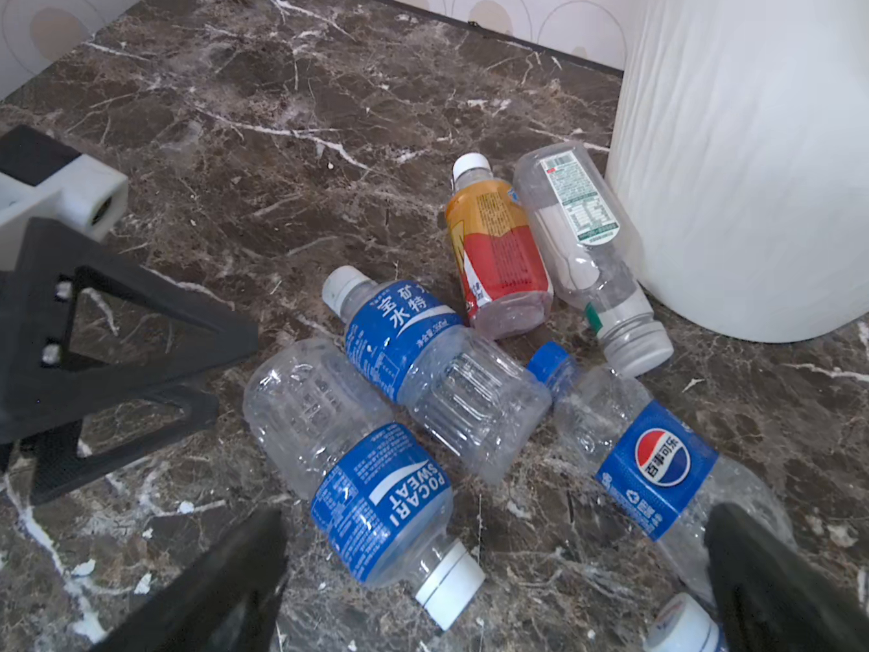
If I tell someone standing where the camera is to look right of the white-green label at (593, 221) to find the blue label at (386, 481), is that correct advice?
[A] yes [B] no
-> B
Suppose the picture is spun 180°: on which side of the blue label at (386, 481) does the white-green label at (593, 221) land, left or right?
[A] right [B] left
-> B
